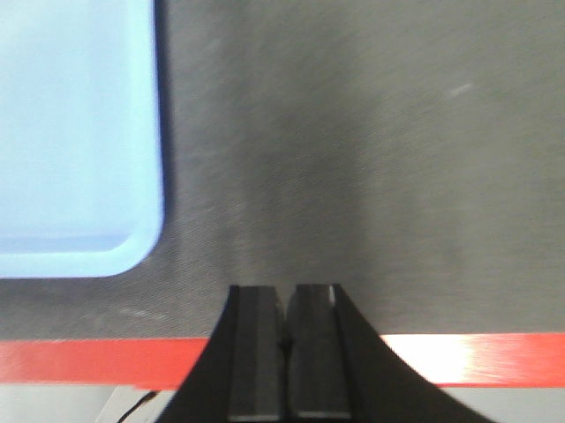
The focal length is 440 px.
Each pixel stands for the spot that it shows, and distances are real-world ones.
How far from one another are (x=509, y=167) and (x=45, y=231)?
11.42 inches

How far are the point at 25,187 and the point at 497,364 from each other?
315 millimetres

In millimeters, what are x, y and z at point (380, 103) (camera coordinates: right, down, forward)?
(60, -57, 265)

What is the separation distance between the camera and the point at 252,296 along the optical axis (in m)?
0.104

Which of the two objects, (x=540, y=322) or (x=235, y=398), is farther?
(x=540, y=322)

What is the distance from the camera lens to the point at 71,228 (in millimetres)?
284

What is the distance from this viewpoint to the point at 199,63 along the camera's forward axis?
28.4cm

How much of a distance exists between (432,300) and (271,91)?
16.0cm

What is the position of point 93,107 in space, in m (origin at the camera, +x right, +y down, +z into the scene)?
(-0.122, -0.059, 0.284)

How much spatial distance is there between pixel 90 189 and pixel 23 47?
108 mm

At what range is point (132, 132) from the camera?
280 millimetres

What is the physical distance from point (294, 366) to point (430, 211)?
19.5 cm

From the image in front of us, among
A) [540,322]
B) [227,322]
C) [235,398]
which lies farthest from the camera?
[540,322]

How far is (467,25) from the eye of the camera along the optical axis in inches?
10.21

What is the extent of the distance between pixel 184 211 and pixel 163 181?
25 mm

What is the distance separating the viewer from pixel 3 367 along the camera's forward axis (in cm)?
30.2

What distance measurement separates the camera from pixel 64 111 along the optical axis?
0.941ft

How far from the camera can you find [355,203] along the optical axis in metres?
0.264

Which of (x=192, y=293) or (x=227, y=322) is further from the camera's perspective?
(x=192, y=293)

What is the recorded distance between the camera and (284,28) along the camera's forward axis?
278 mm

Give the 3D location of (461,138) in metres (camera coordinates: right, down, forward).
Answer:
(0.105, -0.034, 0.256)

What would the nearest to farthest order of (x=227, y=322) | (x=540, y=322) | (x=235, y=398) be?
(x=235, y=398) < (x=227, y=322) < (x=540, y=322)

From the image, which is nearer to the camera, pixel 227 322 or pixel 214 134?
pixel 227 322
